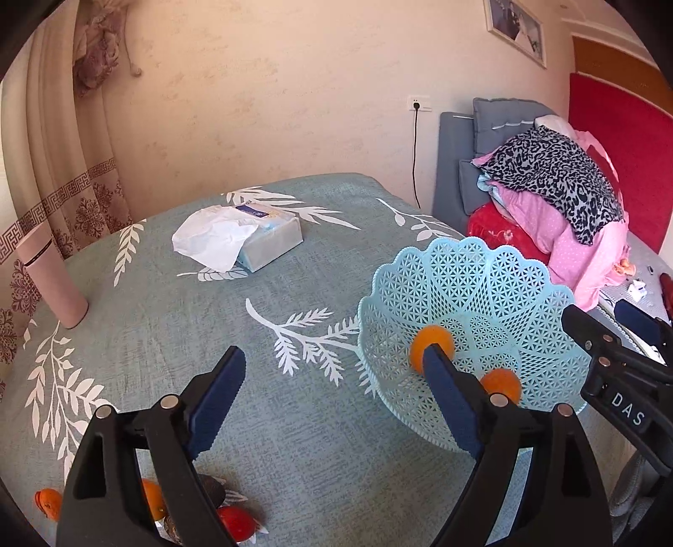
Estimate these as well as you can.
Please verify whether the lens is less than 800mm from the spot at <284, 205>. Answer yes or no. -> yes
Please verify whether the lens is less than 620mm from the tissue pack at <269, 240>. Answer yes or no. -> yes
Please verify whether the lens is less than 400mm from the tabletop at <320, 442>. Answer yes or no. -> yes
